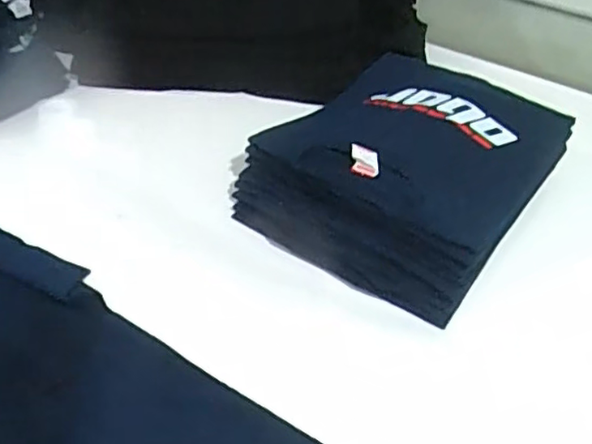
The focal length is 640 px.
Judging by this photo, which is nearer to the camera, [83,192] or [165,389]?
[165,389]

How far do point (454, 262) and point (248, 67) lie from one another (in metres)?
0.49

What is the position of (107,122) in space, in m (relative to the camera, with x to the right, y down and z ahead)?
(-0.272, -0.144, 0.933)

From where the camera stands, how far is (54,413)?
59.7 centimetres

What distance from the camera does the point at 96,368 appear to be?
61.8 cm

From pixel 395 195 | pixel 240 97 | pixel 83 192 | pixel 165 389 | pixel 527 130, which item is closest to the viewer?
pixel 165 389

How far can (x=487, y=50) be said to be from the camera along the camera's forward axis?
1.14 metres

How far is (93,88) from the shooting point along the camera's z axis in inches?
38.53

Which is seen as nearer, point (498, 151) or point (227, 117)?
point (498, 151)

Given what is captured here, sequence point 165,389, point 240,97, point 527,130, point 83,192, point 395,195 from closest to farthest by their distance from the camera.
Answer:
1. point 165,389
2. point 395,195
3. point 527,130
4. point 83,192
5. point 240,97

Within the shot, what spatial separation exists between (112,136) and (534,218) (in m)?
0.58

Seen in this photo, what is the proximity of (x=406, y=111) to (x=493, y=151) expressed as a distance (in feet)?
0.39

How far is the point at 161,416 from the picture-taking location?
1.928 feet

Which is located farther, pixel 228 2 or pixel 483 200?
pixel 228 2

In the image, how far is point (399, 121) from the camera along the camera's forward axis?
774 mm

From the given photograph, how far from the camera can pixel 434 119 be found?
76.9cm

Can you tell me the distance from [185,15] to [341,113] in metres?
0.40

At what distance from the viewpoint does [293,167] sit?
2.407 feet

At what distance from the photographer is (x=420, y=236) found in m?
0.69

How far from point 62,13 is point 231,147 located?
1.353 ft

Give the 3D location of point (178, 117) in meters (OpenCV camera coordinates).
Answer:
(-0.170, -0.153, 0.935)

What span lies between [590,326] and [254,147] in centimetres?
43.1

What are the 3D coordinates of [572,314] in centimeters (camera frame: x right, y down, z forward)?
(31.2, 10.5, 71.4)
